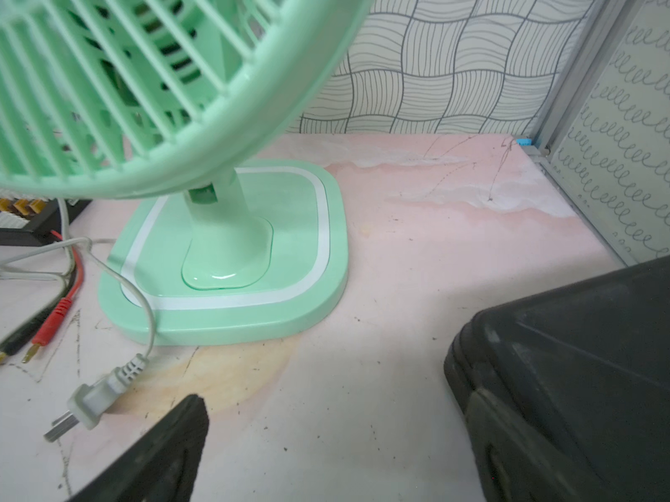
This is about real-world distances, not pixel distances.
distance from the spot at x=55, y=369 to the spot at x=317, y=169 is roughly 255 mm
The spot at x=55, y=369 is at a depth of 188 mm.
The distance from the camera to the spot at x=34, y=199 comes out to 270 mm.
